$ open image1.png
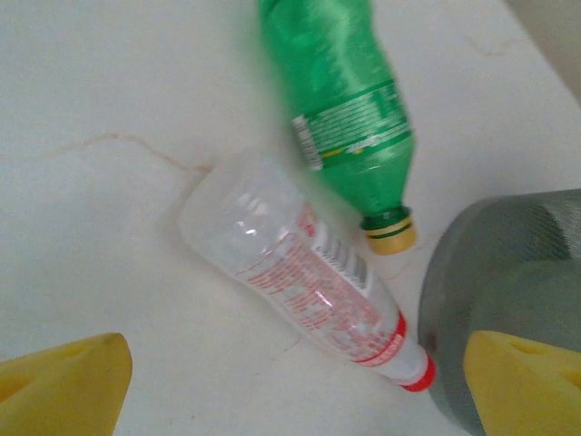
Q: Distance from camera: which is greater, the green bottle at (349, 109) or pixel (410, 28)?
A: pixel (410, 28)
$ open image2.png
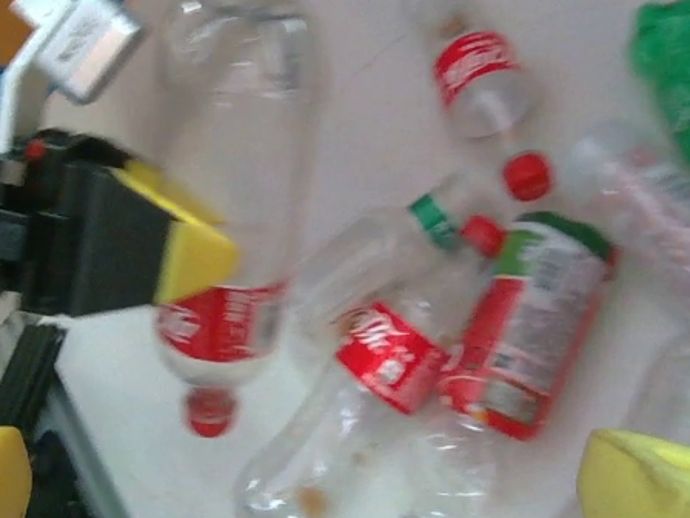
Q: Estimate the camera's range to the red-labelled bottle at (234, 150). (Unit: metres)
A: 0.237 m
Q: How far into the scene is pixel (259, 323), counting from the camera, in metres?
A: 0.284 m
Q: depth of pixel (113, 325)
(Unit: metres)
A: 0.607 m
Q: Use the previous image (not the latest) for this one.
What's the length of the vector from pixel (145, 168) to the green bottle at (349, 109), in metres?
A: 0.107 m
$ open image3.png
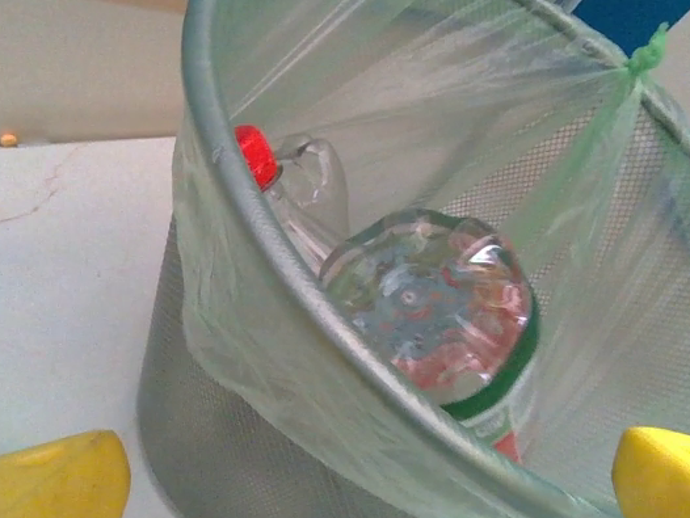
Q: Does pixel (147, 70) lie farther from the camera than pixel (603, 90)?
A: yes
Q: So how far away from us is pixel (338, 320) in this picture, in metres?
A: 0.098 m
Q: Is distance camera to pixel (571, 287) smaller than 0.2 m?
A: no
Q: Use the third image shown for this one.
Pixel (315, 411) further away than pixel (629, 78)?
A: no
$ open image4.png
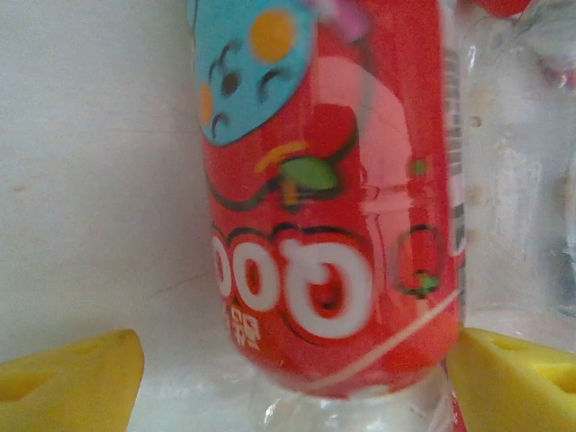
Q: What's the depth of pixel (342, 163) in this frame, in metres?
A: 0.061 m
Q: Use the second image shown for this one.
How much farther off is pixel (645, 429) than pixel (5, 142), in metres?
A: 0.102 m
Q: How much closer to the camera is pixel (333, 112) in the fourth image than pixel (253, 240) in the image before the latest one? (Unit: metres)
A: 0.041 m
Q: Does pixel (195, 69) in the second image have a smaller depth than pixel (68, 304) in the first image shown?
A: no
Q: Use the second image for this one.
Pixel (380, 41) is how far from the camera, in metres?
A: 0.587 m
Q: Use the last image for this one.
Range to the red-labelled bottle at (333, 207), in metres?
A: 0.062 m
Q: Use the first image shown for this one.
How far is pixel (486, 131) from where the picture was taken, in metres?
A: 0.318 m
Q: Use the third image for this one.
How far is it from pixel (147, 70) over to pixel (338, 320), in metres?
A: 0.405 m
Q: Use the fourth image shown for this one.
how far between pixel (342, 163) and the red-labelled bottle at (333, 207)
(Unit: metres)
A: 0.008 m
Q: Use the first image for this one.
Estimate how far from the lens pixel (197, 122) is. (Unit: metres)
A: 0.193 m
